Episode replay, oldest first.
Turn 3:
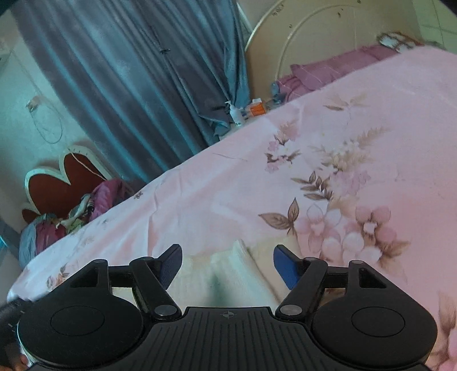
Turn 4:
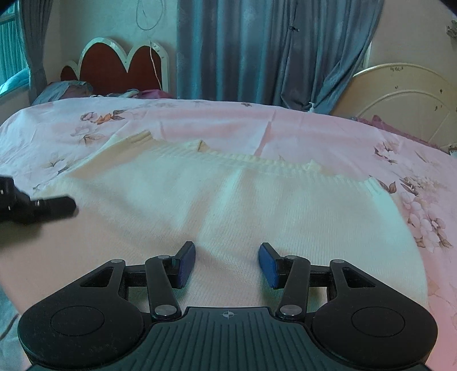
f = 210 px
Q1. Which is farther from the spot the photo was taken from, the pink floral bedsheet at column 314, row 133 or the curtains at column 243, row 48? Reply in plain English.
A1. The curtains, I'd say.

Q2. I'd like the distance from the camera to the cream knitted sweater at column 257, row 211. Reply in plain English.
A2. 7.2 inches or so.

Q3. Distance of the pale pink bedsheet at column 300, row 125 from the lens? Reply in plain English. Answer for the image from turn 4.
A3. Somewhere near 14.1 inches.

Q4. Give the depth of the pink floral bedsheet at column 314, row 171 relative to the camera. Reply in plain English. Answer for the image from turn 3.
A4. Looks like 10.0 inches.

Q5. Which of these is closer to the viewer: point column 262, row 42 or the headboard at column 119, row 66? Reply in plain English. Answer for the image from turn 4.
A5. Point column 262, row 42 is the nearer one.

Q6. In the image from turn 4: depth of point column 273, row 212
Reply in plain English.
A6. Roughly 7.3 inches from the viewpoint.

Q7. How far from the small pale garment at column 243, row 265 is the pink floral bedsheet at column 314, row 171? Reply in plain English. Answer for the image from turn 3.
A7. 5.7 inches or so.

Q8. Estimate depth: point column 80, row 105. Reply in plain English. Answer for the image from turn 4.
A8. About 18.2 inches from the camera.

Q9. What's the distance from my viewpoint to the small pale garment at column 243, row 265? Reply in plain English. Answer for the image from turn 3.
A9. Approximately 8.3 inches.

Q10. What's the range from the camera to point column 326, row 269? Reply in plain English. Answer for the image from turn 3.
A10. 3.2 inches or so.

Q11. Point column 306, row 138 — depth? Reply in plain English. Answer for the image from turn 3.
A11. Roughly 11.8 inches from the viewpoint.

